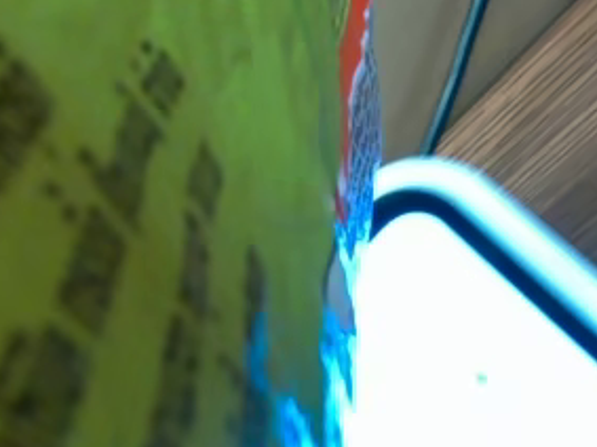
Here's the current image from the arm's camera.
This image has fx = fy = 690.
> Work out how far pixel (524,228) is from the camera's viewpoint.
15.1 centimetres.
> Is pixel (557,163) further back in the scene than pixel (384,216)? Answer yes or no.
Yes.
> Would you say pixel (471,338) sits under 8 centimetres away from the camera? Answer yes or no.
No.
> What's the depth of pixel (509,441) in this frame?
14.9 centimetres.
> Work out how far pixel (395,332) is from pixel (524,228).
3.8 centimetres.
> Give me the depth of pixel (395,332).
16.4 centimetres.
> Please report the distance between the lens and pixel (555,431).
14.5 centimetres.
